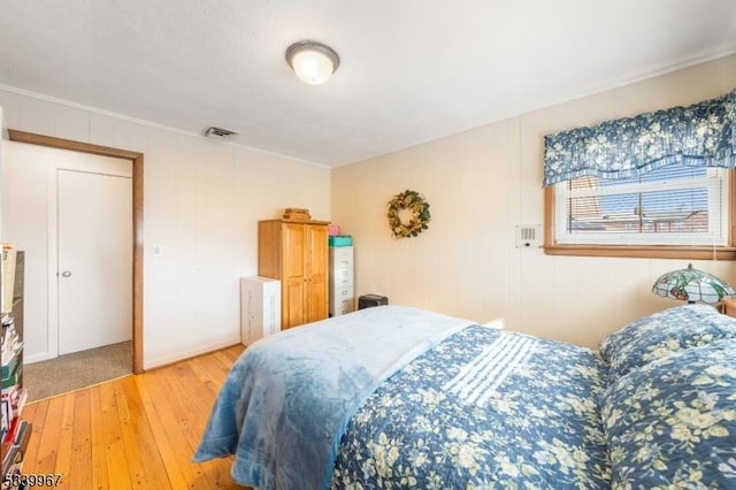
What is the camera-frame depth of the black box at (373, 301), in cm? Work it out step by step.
Edge pixels: (357, 303), (387, 297)
Real size across the line of sight ~ 39.3 cm
Size in pixels = sqrt((387 - 357)**2 + (303 - 297)**2) = 31 px
Focal length ~ 290 px
Depth = focal length * real size / size in pixels = 290 * 39.3 / 31 = 367.6 cm
